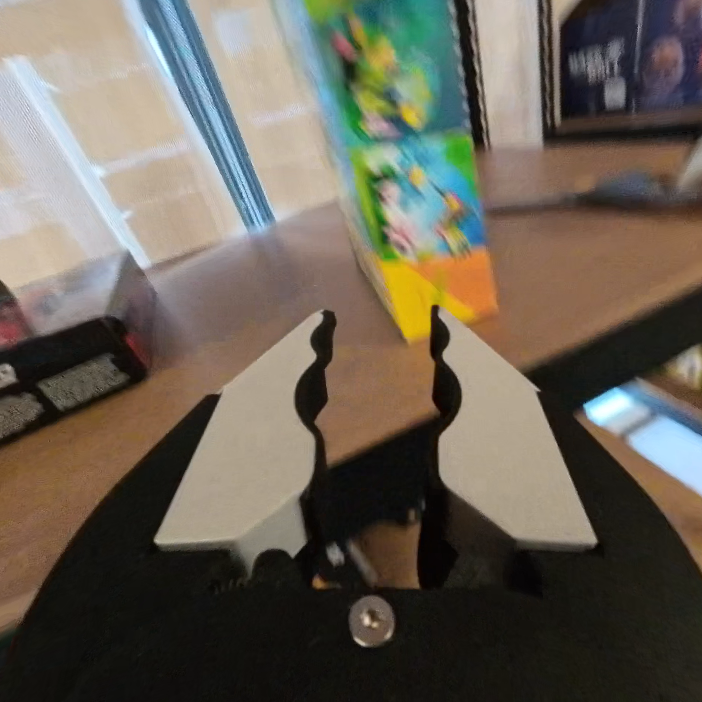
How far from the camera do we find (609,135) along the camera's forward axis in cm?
63.0

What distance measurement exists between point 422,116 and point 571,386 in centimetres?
16.2

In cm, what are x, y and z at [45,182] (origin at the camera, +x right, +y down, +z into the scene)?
(-43.5, -24.5, 60.7)

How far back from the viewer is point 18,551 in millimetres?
193

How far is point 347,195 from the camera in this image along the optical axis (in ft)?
0.835

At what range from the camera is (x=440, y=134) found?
0.600ft

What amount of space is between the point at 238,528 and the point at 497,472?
4.7cm

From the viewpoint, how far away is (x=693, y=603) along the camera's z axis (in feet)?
0.169

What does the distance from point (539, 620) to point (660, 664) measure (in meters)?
0.016

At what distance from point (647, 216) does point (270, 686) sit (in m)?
0.362

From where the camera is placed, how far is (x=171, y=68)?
58.8cm

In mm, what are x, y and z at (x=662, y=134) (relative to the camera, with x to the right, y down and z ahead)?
(476, -330, 552)

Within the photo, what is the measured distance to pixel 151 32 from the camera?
0.565 metres

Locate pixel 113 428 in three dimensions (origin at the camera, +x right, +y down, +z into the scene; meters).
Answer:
(-0.148, 0.048, 0.263)

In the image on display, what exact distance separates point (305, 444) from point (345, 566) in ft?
0.593

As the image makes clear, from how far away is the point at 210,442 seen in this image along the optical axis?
84 millimetres

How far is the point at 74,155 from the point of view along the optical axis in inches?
23.70

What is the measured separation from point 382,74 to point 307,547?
213mm
